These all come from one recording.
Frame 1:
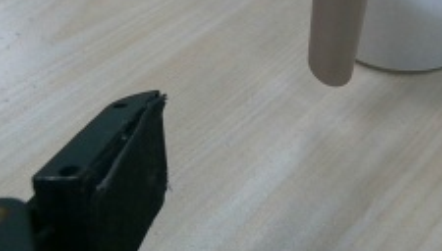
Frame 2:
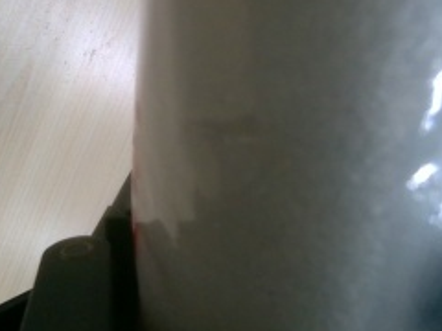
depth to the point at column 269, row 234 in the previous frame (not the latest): 14.8 cm
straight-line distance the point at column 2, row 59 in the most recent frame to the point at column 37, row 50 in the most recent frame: 2.9 cm
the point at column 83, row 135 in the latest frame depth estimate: 32.8 cm
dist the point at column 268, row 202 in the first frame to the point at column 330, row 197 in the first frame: 2.3 cm
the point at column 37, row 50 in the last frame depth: 25.4 cm
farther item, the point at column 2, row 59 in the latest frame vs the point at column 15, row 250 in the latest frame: the point at column 15, row 250 in the latest frame
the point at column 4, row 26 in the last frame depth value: 21.9 cm
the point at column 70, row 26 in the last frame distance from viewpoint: 27.5 cm
